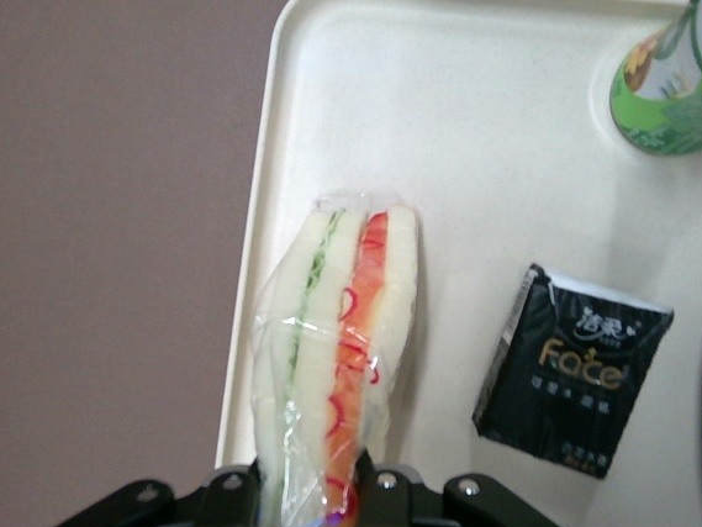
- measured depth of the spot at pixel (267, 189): 21.9 centimetres
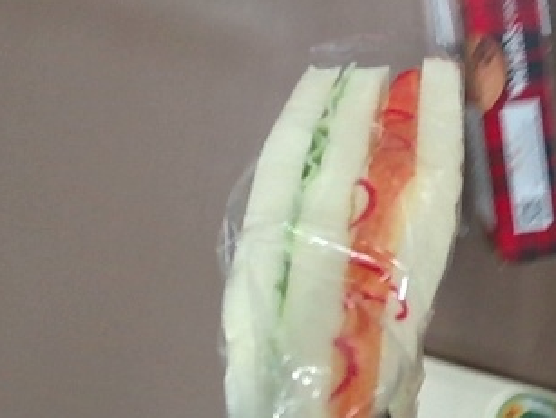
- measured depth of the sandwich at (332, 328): 14.2 centimetres
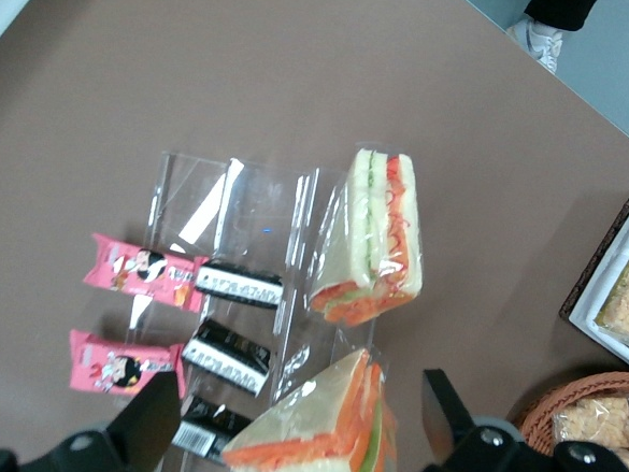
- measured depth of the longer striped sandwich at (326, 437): 26.4 centimetres
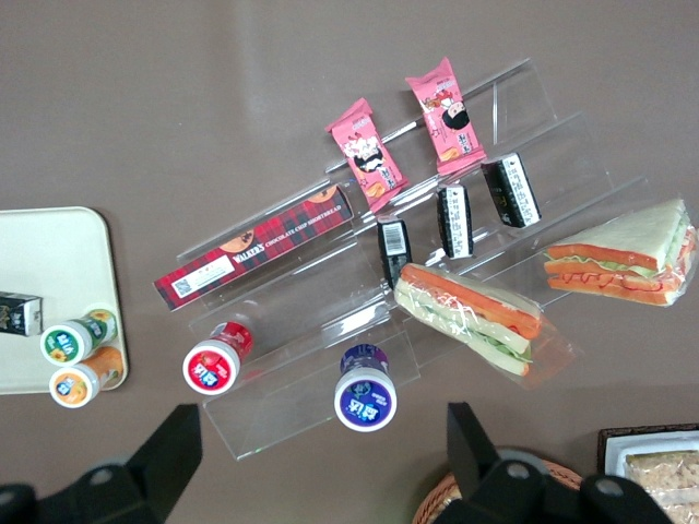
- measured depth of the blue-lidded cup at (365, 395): 36.4 centimetres
